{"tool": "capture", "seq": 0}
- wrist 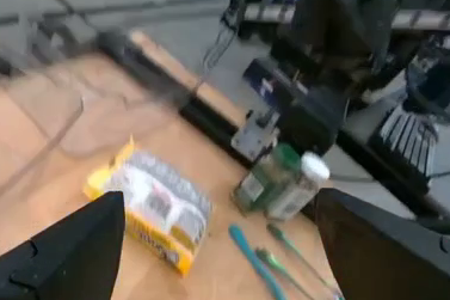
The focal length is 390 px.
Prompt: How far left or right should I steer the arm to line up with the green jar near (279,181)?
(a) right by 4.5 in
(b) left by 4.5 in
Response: (a)

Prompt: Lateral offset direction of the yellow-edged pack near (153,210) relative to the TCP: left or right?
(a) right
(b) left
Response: (b)

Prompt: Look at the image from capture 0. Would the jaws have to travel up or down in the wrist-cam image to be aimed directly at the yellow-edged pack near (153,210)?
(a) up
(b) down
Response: (b)

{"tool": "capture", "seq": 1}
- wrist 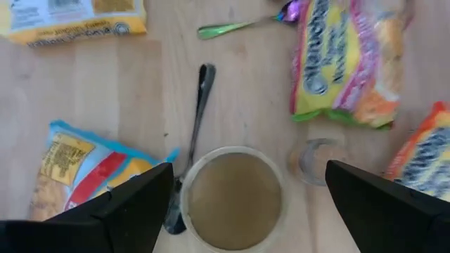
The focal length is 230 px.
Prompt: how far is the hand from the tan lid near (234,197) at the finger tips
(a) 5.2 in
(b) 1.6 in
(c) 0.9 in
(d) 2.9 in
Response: (c)

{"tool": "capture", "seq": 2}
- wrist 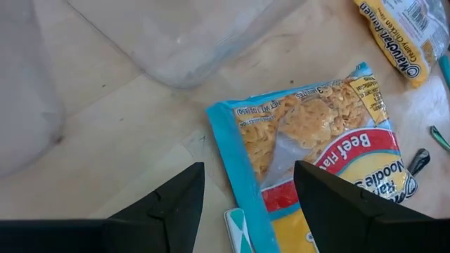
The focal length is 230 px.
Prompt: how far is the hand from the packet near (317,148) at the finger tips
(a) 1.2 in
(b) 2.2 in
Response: (b)

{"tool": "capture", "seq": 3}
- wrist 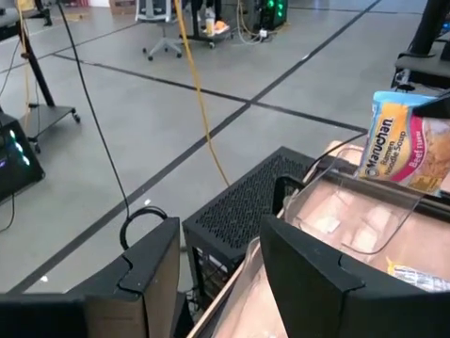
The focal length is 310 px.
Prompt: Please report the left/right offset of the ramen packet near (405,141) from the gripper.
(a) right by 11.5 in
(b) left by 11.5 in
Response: (a)

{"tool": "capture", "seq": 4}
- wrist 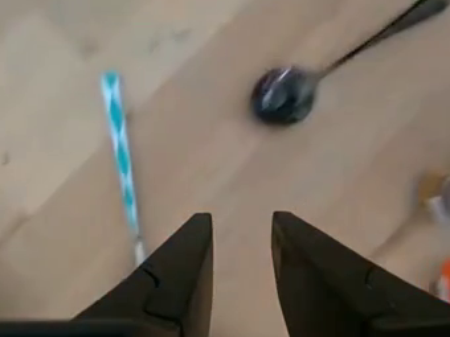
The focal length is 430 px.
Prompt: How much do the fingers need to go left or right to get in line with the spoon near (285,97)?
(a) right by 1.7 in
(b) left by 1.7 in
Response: (a)

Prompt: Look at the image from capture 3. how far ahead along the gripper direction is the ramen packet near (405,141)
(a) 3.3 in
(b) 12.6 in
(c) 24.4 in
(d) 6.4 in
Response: (b)

